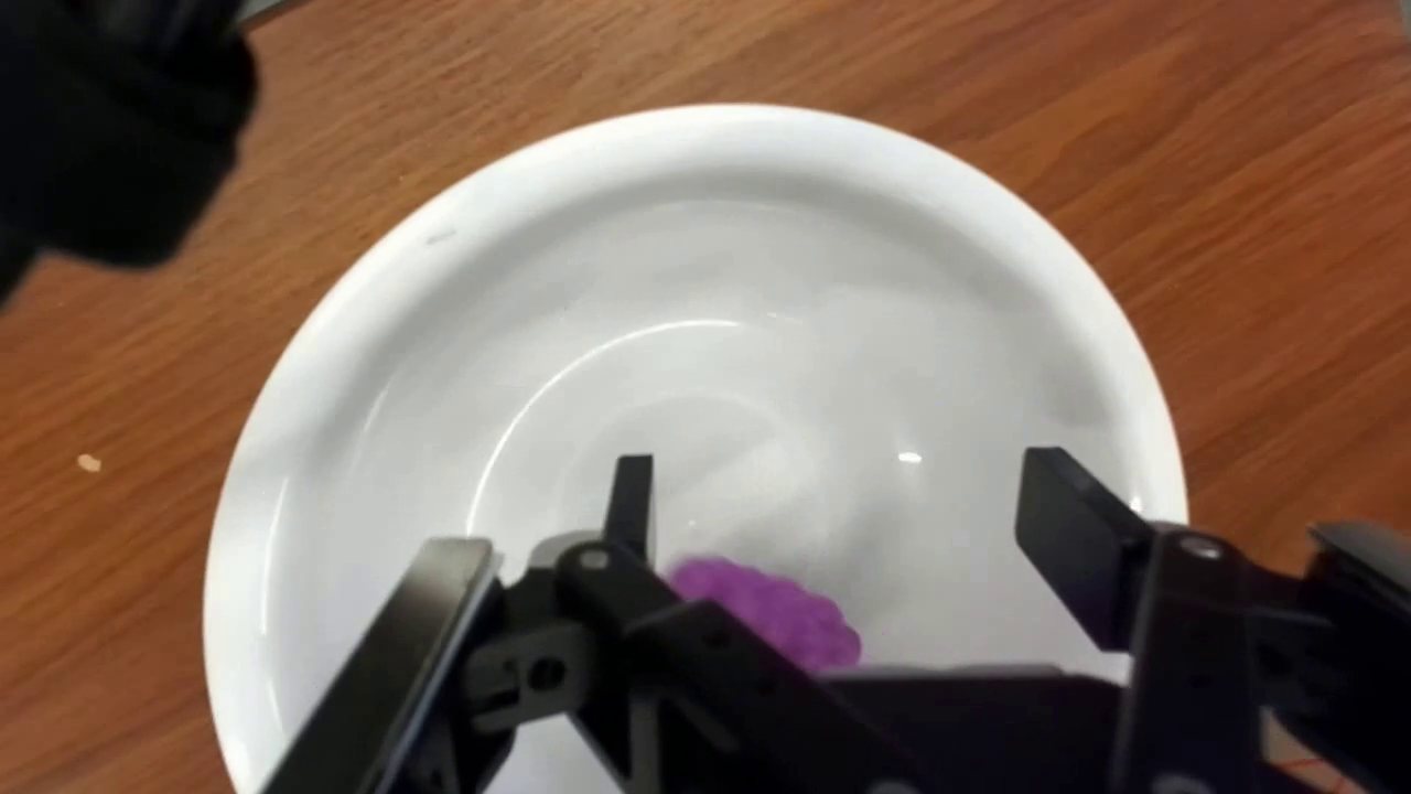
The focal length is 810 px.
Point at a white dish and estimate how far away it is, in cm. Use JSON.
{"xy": [732, 288], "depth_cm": 20.9}
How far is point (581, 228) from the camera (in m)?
0.16
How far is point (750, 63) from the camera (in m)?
0.23
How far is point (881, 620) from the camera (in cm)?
24.4
